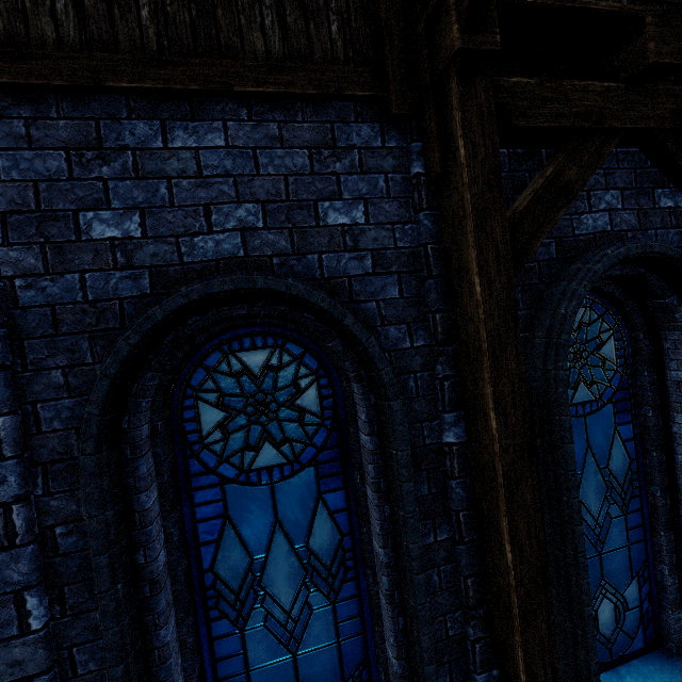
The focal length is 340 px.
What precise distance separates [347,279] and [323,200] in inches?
22.0

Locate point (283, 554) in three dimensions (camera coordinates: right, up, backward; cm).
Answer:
(-44, -166, -265)

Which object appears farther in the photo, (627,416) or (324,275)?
(627,416)

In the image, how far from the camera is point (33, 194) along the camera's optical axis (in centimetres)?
196

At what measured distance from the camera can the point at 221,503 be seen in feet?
8.38

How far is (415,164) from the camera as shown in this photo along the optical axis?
95.5 inches

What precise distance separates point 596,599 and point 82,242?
5.22m

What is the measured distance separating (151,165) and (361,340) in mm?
1679

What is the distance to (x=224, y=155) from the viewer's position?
2.19m

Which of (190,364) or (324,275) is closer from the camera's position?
(324,275)

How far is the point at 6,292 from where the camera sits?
193 centimetres

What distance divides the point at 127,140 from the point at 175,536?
261 centimetres

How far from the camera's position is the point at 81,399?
200 centimetres

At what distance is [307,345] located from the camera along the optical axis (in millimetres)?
2703

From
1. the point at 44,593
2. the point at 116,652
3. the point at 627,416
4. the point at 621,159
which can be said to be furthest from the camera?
the point at 627,416

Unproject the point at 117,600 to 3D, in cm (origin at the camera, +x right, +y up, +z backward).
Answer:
(-119, -139, -182)

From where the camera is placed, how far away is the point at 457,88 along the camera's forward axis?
209cm

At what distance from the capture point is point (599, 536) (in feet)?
10.9

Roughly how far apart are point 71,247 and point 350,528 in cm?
276

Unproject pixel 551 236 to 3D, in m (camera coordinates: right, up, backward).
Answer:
(1.69, 0.85, -2.75)

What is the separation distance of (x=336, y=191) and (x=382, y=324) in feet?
3.20

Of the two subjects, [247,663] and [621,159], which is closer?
[247,663]

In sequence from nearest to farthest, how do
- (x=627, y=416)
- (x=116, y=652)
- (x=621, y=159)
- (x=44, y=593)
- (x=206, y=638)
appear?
(x=116, y=652) < (x=44, y=593) < (x=206, y=638) < (x=621, y=159) < (x=627, y=416)
